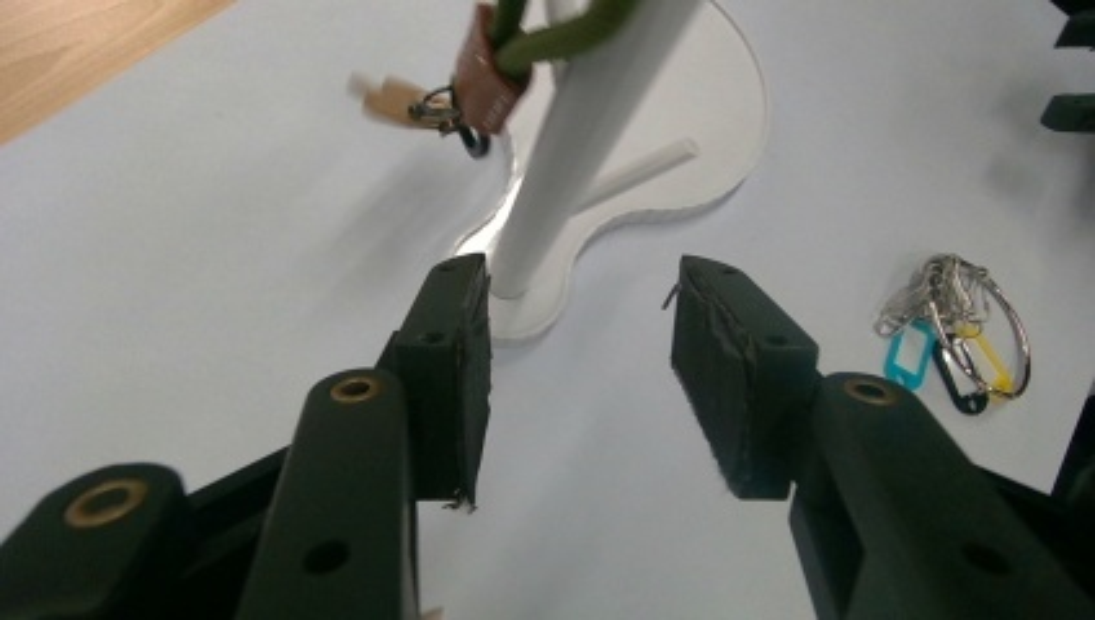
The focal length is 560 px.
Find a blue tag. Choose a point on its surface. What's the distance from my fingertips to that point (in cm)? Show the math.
Where the fingertips would meet: pixel (572, 286), depth ~ 10.8 cm
Blue tag: pixel (915, 342), depth ~ 31.9 cm
Forward = object depth - fingertip depth = 31.9 - 10.8 = 21.1 cm
Right of the fingertips ~ 20.6 cm
Down from the fingertips ~ 2.3 cm
Distance = sqrt(forward**2 + right**2 + down**2) = sqrt(21.1**2 + 20.6**2 + 2.3**2) = 29.6 cm
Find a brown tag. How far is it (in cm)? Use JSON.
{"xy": [489, 94], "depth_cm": 14.1}
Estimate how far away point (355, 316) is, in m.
0.253
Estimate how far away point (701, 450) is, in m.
0.274
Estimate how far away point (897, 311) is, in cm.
32.1
